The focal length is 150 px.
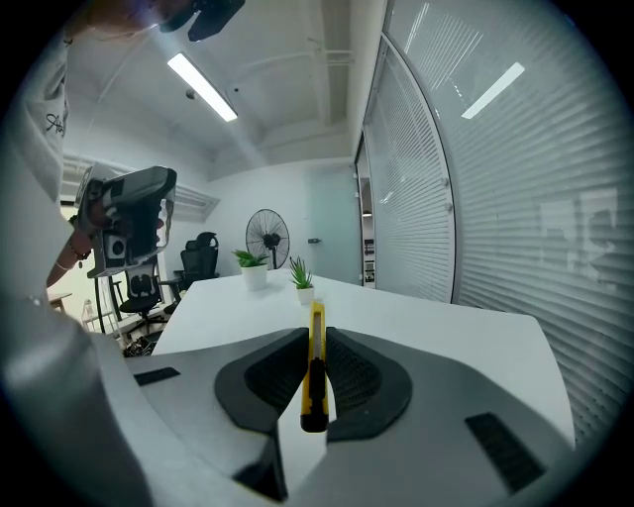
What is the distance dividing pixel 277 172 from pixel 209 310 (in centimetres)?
262.3

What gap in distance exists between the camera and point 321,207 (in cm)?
236.0

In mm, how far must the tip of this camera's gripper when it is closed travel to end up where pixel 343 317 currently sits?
233

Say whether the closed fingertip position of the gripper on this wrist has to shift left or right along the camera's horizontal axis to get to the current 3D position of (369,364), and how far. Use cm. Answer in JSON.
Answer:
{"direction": "right", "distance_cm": 3.1}

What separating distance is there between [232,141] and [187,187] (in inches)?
55.05

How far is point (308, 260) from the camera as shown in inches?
97.24

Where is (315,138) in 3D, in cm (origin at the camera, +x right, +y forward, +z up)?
(-9.4, 230.3, 210.5)

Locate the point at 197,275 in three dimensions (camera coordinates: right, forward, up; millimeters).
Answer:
(-1458, 1473, -252)

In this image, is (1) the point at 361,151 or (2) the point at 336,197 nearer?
(1) the point at 361,151

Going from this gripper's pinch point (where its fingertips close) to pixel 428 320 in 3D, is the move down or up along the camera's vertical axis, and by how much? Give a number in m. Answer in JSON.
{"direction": "down", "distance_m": 0.081}

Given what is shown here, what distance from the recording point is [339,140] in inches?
89.08

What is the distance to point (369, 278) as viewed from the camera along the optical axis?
2631mm

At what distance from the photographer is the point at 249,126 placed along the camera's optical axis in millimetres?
1973

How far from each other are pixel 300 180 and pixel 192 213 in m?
2.22

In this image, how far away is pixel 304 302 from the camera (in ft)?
1.30

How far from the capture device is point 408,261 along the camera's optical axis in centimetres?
83.1

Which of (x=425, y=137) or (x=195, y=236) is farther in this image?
(x=195, y=236)

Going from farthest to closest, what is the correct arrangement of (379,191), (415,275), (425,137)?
(379,191) > (415,275) > (425,137)

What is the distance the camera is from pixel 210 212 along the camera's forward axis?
2581 mm

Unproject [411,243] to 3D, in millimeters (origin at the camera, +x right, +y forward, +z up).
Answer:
(526, 788, 66)

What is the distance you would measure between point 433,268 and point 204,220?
11.920ft

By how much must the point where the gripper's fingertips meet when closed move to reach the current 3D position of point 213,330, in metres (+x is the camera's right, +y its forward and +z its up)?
(-0.224, 0.155, -0.110)

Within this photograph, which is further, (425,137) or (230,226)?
(230,226)

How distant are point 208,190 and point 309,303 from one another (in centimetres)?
348.5

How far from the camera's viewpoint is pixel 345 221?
2351 millimetres

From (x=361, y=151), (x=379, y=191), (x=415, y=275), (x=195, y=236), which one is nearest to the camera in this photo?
(x=415, y=275)

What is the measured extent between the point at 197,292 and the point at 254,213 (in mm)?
2265
